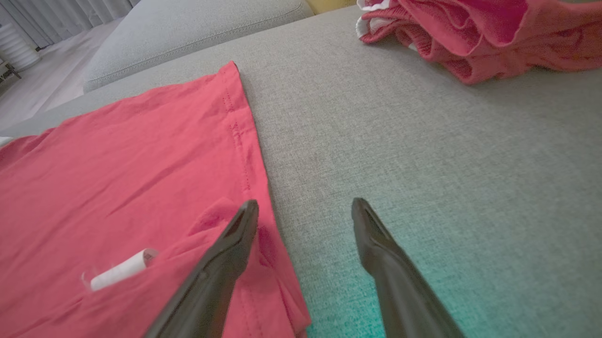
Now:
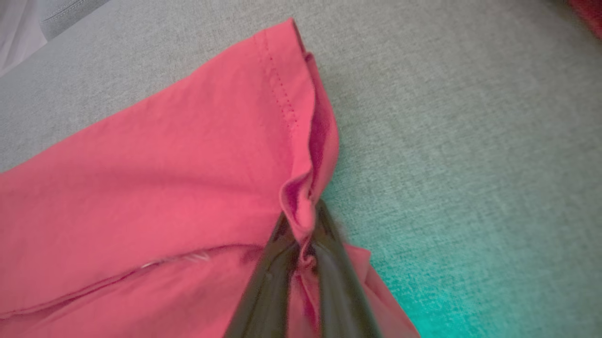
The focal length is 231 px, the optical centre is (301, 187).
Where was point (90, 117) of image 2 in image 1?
[122, 124]
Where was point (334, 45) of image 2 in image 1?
[300, 88]
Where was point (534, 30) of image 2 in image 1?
[422, 79]
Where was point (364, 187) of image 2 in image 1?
[311, 157]
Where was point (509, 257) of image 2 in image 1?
[407, 194]
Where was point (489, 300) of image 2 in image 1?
[394, 221]
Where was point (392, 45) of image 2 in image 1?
[336, 88]
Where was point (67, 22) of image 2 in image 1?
[107, 84]
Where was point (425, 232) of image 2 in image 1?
[350, 181]
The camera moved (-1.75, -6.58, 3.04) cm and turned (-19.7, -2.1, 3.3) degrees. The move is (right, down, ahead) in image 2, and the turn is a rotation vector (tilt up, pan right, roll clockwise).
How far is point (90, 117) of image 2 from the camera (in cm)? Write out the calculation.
In image 1: (122, 124)
Lens distortion: too large to triangulate
Depth ≈ 14.6 cm
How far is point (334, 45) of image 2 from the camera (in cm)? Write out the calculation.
In image 1: (300, 88)
Lens distortion: small
Without the rotation = (300, 88) rotated by (19.7, 2.1, -3.3) degrees = (300, -28)
Shift in y = -28 - 45 = -73 px
Pixels from centre = -28 - 187 = -215 px
Depth = (focal length · move down - pixels from centre · move ahead) / shift = (231 · (-6.58) - (-215) · 3.04) / (-73) = (-1519.98 - (-653.6)) / (-73) = -866.38 / (-73) = 11.9 cm
